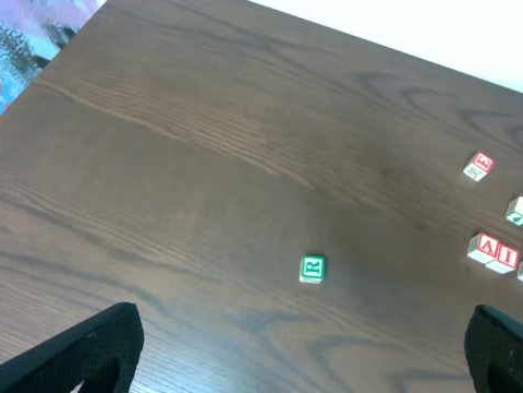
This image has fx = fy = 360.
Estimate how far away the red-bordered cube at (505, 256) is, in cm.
50.9
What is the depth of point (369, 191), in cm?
56.2
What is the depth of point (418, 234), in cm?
54.0
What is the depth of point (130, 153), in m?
0.554
